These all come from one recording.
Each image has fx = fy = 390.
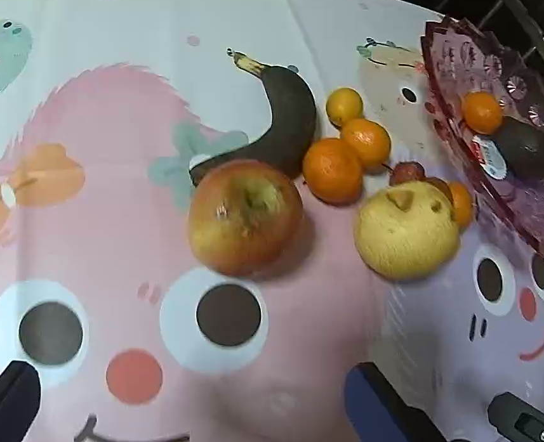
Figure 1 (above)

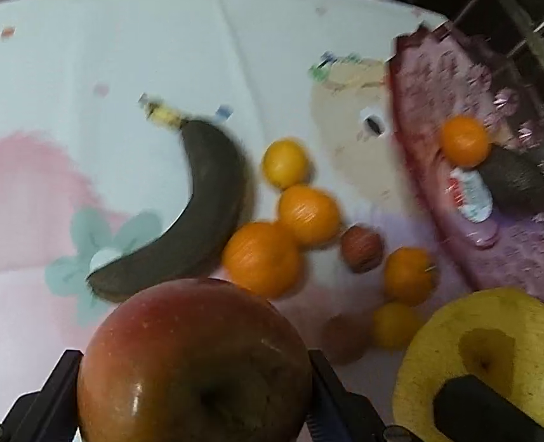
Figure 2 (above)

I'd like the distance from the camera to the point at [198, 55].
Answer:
0.29 m
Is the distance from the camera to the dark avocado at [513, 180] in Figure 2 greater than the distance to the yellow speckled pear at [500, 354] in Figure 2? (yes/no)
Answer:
yes
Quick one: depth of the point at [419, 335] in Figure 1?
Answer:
0.28 m
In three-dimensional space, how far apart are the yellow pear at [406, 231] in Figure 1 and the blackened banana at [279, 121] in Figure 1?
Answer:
0.12 m
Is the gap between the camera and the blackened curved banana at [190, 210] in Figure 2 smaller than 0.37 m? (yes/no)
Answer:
yes
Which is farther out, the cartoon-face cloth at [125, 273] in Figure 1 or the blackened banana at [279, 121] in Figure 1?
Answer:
the blackened banana
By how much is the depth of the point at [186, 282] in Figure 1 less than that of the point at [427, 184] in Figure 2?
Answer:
0.08 m
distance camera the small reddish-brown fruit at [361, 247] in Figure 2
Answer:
0.25 m
